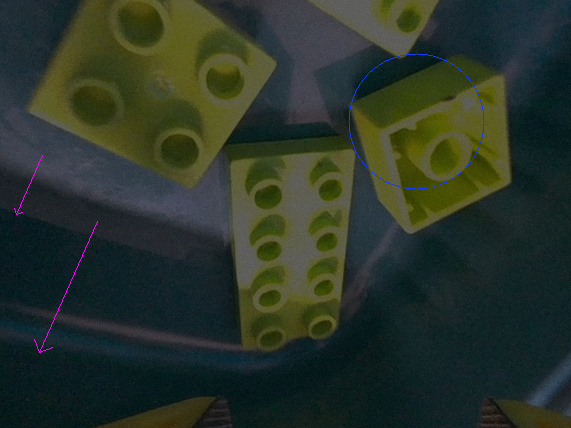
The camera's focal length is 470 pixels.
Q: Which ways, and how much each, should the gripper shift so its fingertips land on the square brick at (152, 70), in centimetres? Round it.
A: 4 cm left, 6 cm up, 2 cm forward
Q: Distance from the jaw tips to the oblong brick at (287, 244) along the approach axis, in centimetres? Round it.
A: 5 cm
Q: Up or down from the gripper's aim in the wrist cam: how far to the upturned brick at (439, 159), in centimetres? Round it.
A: 4 cm up
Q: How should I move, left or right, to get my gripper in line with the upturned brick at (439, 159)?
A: Right
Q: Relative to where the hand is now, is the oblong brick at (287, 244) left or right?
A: Left
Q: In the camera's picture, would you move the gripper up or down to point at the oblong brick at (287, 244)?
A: Up
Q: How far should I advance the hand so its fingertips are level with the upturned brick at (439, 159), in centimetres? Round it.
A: 5 cm
